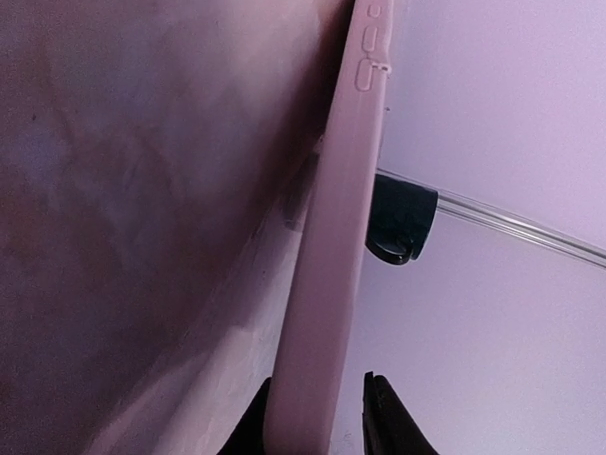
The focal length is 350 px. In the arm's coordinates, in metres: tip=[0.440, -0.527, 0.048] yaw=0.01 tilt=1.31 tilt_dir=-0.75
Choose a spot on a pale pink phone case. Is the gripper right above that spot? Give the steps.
Pale pink phone case: pixel (312, 349)
Where the gripper would land: (223, 352)
Offset right in the picture ~ 0.010 m
Offset up in the picture ~ 0.038 m
Picture right, in the arm's axes = (cos(yaw), sin(yaw)) = (cos(0.01), sin(0.01)) = (1.000, 0.010)
Picture up, in the arm's axes = (-sin(yaw), cos(yaw)) = (-0.010, 1.000)
Move = offset right * picture right + offset up * picture up = 0.010 * (1.000, 0.010) + 0.038 * (-0.010, 1.000) = (0.010, 0.038) m
Target = tip + move = (0.440, -0.527) + (0.010, 0.038) = (0.450, -0.489) m
Distance to move = sqrt(0.010**2 + 0.038**2) = 0.039 m
Lined up (within 0.02 m)? 0.039 >= 0.02, so no
